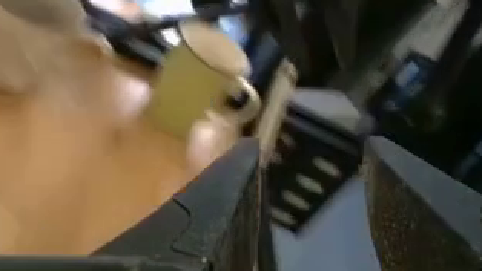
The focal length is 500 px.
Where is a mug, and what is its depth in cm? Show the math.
Pixel: (203, 72)
Edges: (188, 135), (232, 40)
Span in pixels = √((232 − 188)² + (135 − 40)²) = 105 px
True span ≈ 13.5 cm
Depth = focal length × true span ÷ span in pixels = 500 × 13.5 ÷ 105 = 64.3 cm
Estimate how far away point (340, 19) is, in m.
0.375
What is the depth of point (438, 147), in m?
3.277
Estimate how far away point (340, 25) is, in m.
0.374
